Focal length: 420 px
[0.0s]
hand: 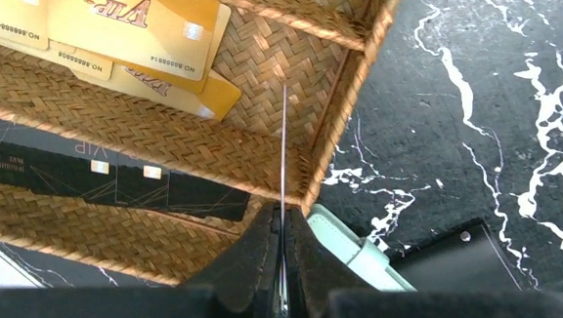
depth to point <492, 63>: 24 cm
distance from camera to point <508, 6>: 22 cm
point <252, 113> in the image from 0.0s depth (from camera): 26 cm
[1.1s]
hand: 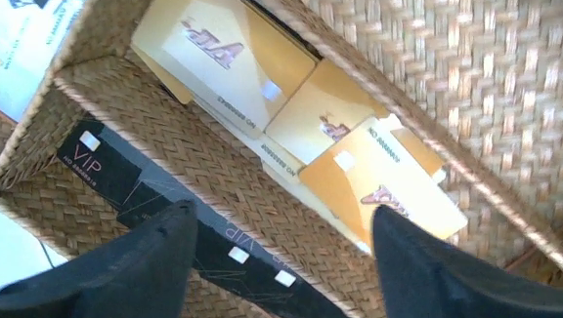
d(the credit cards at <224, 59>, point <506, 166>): 16 cm
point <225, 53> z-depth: 22 cm
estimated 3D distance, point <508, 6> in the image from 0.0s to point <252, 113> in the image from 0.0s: 15 cm
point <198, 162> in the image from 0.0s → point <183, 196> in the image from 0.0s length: 7 cm
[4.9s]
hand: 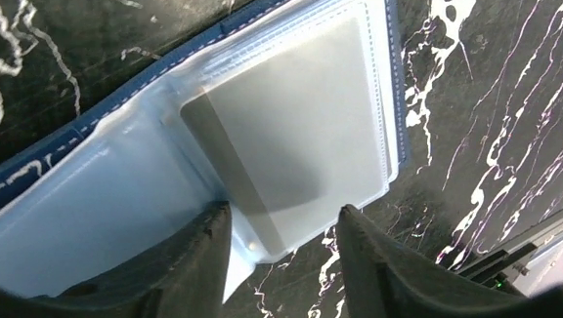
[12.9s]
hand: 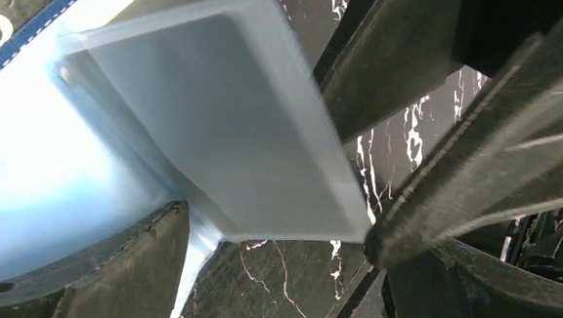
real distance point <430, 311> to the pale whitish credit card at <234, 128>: 6 cm
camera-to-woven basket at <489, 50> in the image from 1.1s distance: 20 cm
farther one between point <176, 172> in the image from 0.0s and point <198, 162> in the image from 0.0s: point <176, 172> in the image from 0.0s
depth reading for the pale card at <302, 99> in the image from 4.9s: 13 cm
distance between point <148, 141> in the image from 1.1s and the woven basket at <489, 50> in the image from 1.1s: 17 cm
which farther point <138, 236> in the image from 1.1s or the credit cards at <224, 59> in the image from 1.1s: the credit cards at <224, 59> in the image from 1.1s
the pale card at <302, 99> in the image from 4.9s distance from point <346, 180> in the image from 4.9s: 5 cm
